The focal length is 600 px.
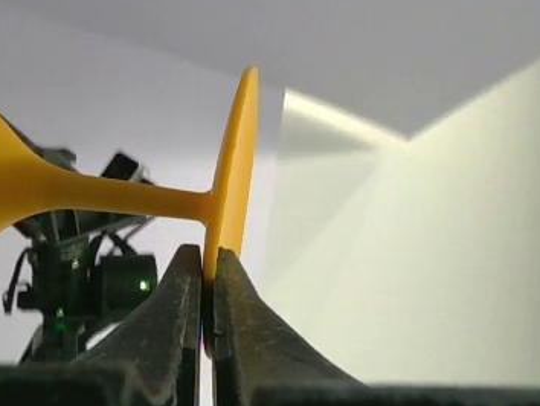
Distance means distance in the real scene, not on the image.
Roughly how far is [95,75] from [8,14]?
20.1 centimetres

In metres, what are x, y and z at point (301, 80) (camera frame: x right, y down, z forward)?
(0.064, -0.257, 1.250)

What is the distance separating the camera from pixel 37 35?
110.3 centimetres

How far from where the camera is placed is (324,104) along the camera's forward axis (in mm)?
1359

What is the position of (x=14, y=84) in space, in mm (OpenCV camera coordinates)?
(-467, -216, 1046)

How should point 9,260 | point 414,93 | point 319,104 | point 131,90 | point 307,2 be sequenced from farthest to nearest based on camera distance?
1. point 319,104
2. point 414,93
3. point 131,90
4. point 307,2
5. point 9,260

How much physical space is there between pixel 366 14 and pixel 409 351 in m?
0.731

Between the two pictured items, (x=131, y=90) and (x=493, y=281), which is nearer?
(x=131, y=90)

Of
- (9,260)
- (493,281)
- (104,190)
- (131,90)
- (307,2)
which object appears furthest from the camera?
(493,281)

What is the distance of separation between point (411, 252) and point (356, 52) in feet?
1.706

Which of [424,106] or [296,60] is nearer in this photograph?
[296,60]

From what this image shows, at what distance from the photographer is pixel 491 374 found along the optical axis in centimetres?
143.7

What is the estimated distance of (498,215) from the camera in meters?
1.593

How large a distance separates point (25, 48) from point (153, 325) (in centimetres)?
112.9

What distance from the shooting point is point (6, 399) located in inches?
1.38

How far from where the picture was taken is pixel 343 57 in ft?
3.842

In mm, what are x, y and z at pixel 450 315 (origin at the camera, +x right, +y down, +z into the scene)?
(416, 259, 1434)

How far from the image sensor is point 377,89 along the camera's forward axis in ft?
4.100

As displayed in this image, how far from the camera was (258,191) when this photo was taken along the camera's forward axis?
1.267 metres

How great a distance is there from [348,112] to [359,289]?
390 millimetres

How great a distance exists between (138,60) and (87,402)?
3.996 feet

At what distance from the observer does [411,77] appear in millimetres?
1202
